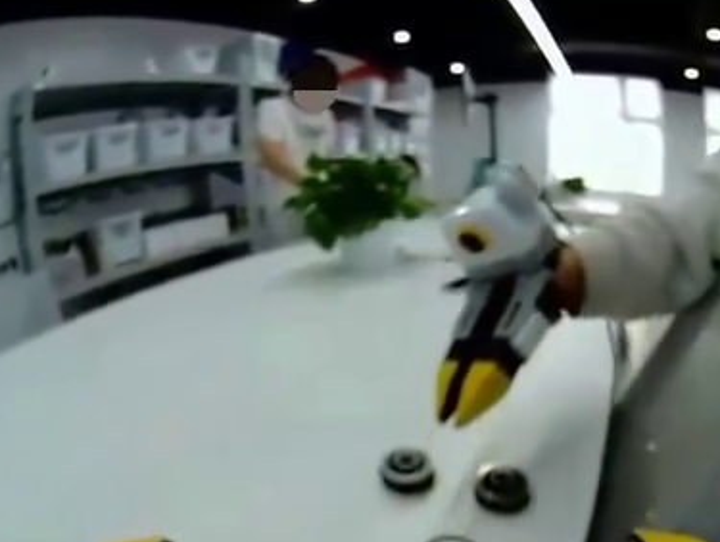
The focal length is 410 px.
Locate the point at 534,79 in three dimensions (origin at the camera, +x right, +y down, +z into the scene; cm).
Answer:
(223.9, -270.7, 477.0)

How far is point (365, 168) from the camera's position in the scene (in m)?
0.977

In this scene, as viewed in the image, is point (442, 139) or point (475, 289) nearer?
point (475, 289)

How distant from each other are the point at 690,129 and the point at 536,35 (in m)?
2.353

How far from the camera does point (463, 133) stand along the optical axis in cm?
517.7

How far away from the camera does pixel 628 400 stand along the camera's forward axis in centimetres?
34.8

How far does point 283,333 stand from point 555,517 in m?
0.504

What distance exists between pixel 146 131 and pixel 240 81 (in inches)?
28.68

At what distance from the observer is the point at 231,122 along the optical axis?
2429mm

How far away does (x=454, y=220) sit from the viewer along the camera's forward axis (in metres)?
0.305

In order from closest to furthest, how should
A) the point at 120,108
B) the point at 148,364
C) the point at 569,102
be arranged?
1. the point at 148,364
2. the point at 120,108
3. the point at 569,102

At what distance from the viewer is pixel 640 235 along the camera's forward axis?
0.994ft

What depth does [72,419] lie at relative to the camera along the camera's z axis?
0.419 meters

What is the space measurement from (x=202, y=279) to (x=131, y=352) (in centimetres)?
54.8

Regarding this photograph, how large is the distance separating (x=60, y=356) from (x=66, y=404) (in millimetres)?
263

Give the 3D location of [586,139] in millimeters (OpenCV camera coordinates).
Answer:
(2807, -1831, 4505)

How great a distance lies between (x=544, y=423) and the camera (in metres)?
0.350

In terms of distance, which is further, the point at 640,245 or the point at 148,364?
the point at 148,364

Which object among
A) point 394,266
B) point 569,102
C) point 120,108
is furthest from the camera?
point 569,102

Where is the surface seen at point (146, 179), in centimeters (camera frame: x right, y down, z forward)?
(-149.4, -70.4, 257.4)

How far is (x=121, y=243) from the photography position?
2130mm

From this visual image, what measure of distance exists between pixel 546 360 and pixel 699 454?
28.8 centimetres

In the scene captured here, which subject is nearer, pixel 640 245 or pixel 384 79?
pixel 640 245
